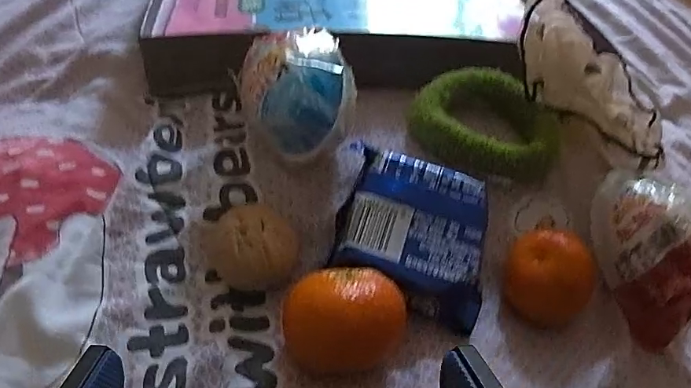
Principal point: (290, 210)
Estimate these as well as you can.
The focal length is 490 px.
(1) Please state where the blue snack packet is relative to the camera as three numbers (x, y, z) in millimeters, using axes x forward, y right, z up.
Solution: [177, 47, 2]
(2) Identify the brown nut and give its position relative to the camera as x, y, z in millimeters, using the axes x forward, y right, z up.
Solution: [172, -12, -8]
